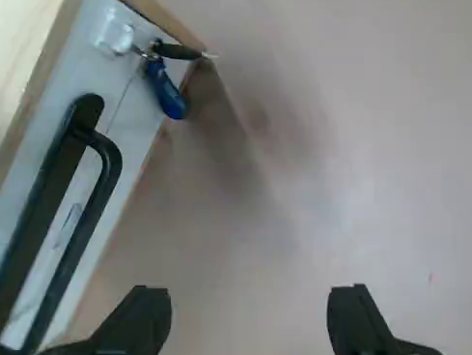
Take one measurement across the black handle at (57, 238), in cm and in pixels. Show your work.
True size ≈ 4.0 cm
Opposite edges: (19, 221), (83, 251)
Size in pixels = √((83 - 19)² + (251 - 221)²) = 71 px
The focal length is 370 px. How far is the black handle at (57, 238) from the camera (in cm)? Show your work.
Distance = focal length · true size / size in pixels = 370 · 4.0 / 71 = 20.8 cm
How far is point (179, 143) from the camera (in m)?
0.38
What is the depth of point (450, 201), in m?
0.37
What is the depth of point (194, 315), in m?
0.40
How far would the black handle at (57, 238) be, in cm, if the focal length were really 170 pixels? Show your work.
Distance = focal length · true size / size in pixels = 170 · 4.0 / 71 = 9.6 cm
